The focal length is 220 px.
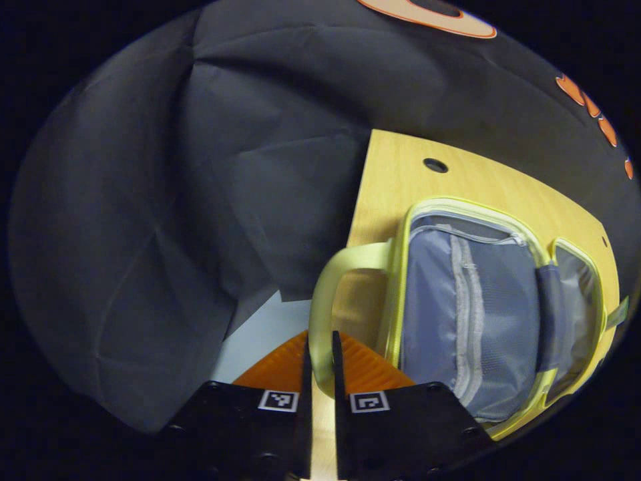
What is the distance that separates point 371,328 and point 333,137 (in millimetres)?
503

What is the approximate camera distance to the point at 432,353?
16.0cm

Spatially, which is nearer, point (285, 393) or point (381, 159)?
point (285, 393)

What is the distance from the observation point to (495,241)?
229 millimetres

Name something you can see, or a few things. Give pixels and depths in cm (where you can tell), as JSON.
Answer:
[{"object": "small skin care sachet", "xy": [617, 312]}, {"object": "wooden table", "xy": [392, 180], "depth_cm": 37.0}, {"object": "pale yellow-green suitcase", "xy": [398, 287], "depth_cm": 14.9}]

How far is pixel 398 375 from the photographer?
81mm

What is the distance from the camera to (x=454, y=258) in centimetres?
22.5

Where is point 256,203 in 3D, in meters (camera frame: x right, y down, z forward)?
(-0.186, -0.123, 0.595)

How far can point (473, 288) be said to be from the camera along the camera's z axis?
0.20 meters

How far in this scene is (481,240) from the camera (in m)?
0.23

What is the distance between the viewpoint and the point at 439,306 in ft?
0.62

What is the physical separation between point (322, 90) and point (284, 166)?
0.814 feet

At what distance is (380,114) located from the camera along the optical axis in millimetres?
432

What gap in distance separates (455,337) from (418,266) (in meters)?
0.10

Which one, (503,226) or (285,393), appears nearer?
(285,393)

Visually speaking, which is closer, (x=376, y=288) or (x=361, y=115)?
(x=376, y=288)

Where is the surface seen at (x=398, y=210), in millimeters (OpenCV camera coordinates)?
(124, -54, 322)

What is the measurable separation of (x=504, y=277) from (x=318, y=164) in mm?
518
